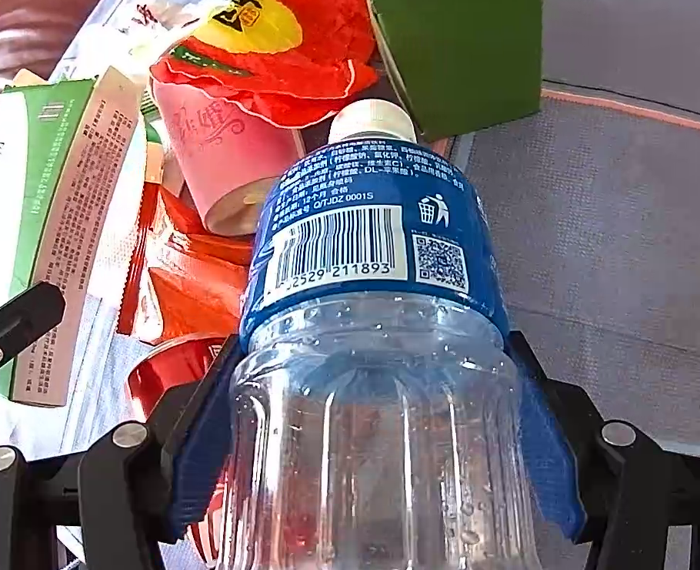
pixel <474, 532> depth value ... 7.5 cm
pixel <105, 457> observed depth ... 7.0 cm
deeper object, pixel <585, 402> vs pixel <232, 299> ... pixel <232, 299>
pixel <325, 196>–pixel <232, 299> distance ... 10.8 cm
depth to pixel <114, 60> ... 28.6 cm
